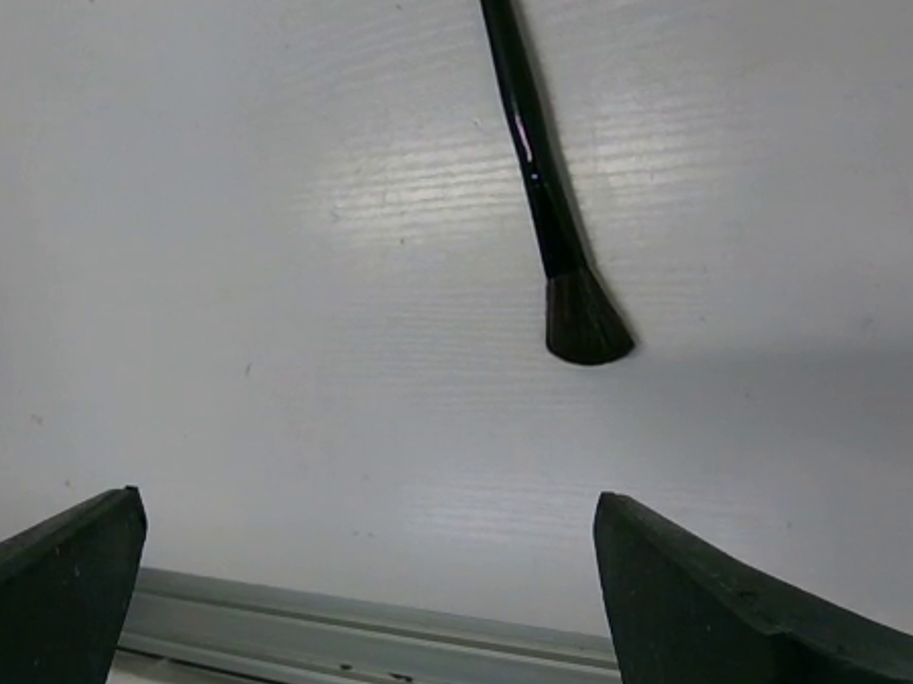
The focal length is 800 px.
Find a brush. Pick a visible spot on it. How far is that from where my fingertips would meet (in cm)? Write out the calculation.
Where the fingertips would meet: pixel (363, 510), depth ~ 14.9 cm
Brush: pixel (532, 155), depth ~ 26.4 cm
Forward = object depth - fingertip depth = 26.4 - 14.9 = 11.5 cm
Right of the fingertips ~ 5.1 cm
Down from the fingertips ~ -10.3 cm
Total distance = sqrt(forward**2 + right**2 + down**2) = sqrt(11.5**2 + 5.1**2 + (-10.3)**2) = 16.3 cm
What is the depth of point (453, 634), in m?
0.345
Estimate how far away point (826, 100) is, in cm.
22.6
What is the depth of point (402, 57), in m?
0.286
